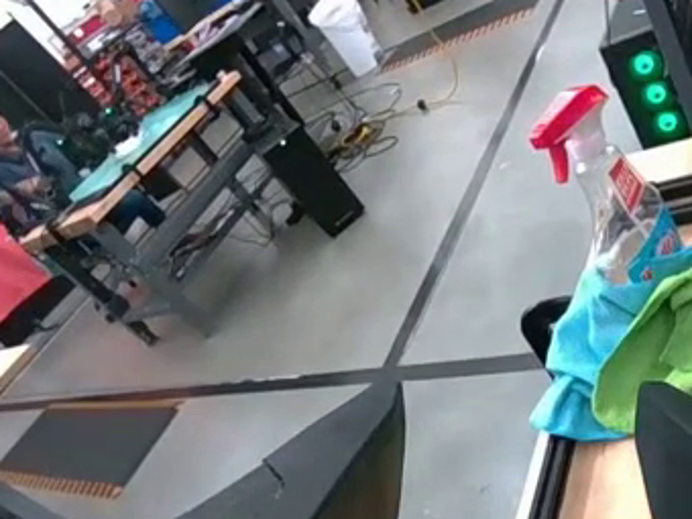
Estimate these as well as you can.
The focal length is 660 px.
Can you tell how far the spot at (x=287, y=422) is from the camera (metres)? Digits only.
=> 2.61
Which one is farther, camera-wise: the spot at (x=493, y=296) or the spot at (x=520, y=397)?
=> spot at (x=493, y=296)
When you look at this picture and think about how far things are from the camera, which would you say is nearer, the spot at (x=70, y=493) or the spot at (x=658, y=17)?
=> spot at (x=658, y=17)
Guess how far the spot at (x=471, y=261) is from the lens. Measure in metres. Digits only.
=> 2.64
please estimate depth for the spot at (x=422, y=176)
Measure in metres. Digits only.
=> 3.54
